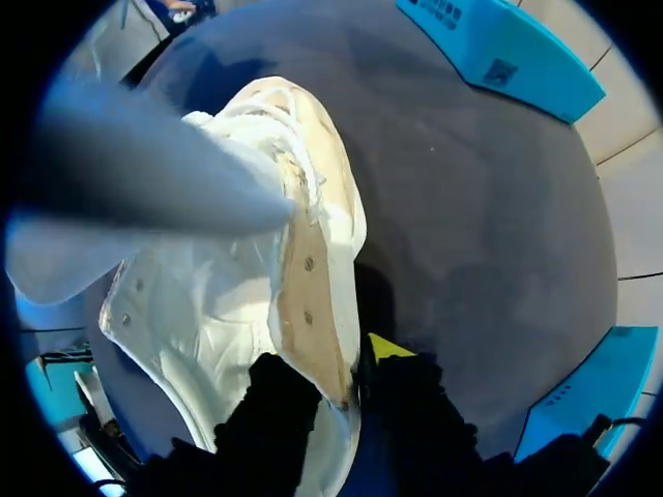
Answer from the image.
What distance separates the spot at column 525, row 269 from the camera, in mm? 157 millimetres.
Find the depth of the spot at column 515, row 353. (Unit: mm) 147 millimetres.
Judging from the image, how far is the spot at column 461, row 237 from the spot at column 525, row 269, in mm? 83 millimetres.
